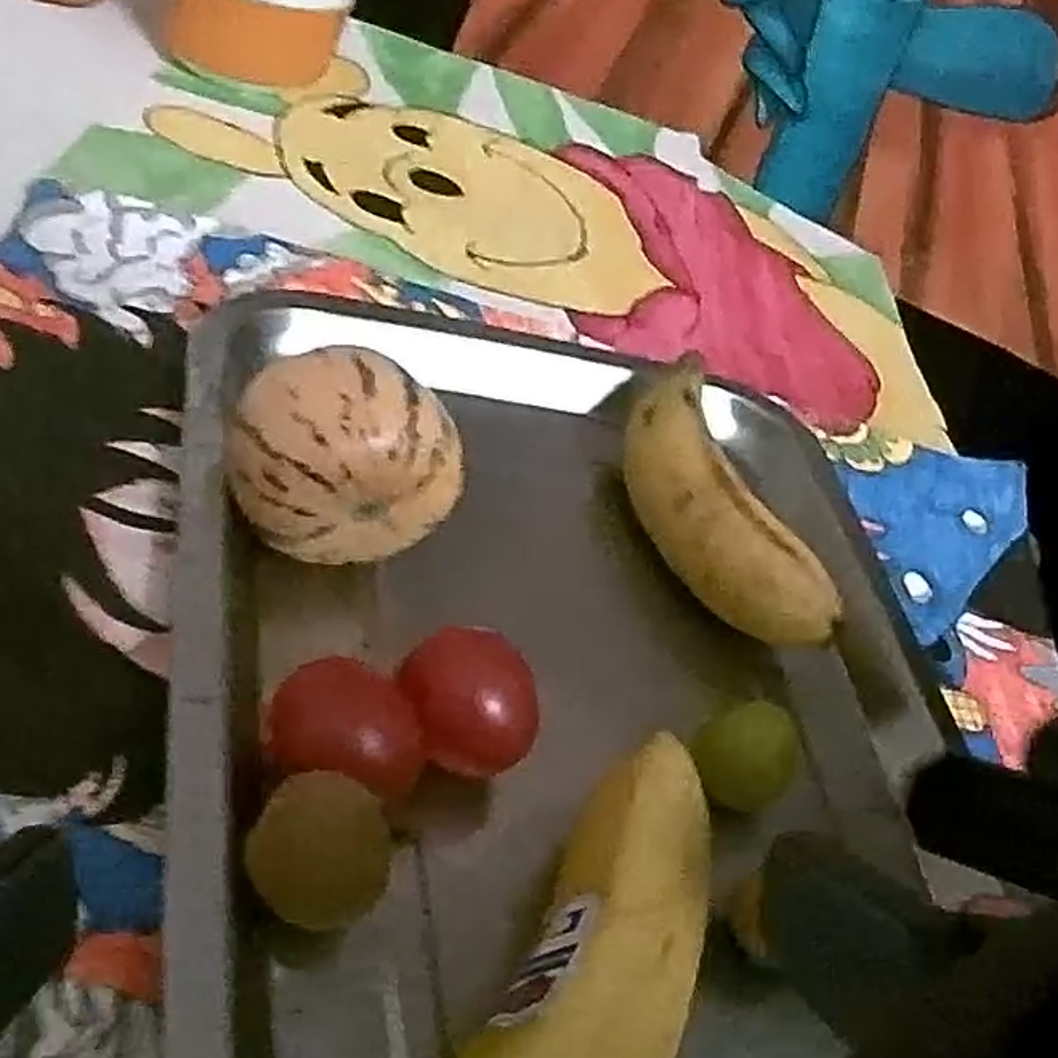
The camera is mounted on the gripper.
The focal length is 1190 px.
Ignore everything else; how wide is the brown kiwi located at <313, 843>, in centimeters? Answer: roughly 2.6 centimeters
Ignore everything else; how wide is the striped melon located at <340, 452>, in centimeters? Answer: roughly 5.4 centimeters
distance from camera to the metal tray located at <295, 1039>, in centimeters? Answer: roughly 20.0 centimeters
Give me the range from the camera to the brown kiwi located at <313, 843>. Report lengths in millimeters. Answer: roughly 208 millimeters
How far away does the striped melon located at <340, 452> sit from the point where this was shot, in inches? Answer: roughly 10.3 inches
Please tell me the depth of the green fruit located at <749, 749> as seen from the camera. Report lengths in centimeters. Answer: roughly 26.7 centimeters
